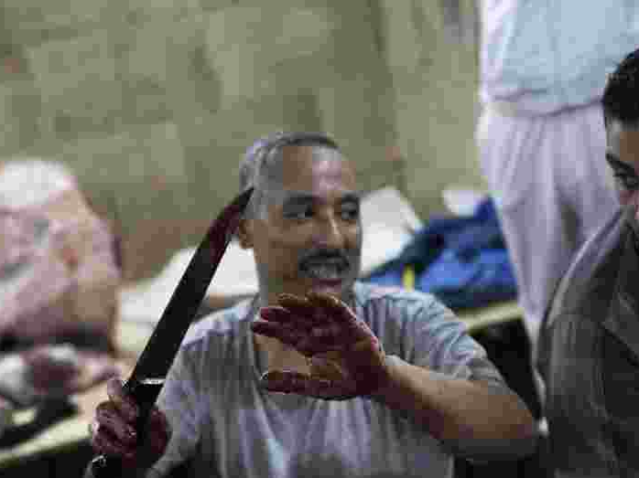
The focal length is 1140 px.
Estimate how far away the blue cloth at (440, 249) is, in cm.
270.5
